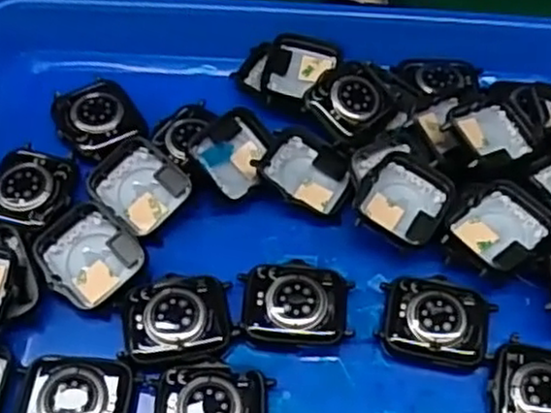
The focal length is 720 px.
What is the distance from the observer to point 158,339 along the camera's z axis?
0.287 meters

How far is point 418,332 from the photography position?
291 mm

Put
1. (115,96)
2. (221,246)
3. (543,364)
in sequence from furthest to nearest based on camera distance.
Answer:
(115,96)
(221,246)
(543,364)

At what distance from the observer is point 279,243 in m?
0.320

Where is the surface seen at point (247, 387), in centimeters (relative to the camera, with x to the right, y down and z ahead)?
(-1.1, 7.0, 27.7)

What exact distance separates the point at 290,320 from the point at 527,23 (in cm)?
21.9

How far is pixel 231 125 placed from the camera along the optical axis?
34.1cm

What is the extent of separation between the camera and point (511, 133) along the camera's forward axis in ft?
1.125

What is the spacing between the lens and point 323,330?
29.3cm

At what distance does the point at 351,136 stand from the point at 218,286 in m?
0.097

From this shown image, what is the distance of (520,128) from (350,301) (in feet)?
0.406

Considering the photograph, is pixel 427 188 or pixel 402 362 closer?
pixel 402 362

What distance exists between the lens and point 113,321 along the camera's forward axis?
0.986 ft

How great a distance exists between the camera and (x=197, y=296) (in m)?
0.294

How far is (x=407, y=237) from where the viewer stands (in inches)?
12.23

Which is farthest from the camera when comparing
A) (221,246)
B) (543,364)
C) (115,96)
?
(115,96)

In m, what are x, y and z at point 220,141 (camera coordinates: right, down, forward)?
(-0.026, -0.031, 0.338)

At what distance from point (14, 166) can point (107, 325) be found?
0.291 feet

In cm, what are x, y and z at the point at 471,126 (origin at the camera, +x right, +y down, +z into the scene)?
(9.4, -3.8, 34.0)

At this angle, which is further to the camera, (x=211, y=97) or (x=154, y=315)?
(x=211, y=97)

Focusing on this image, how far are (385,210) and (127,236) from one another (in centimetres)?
11.3

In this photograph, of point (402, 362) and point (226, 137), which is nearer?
point (402, 362)
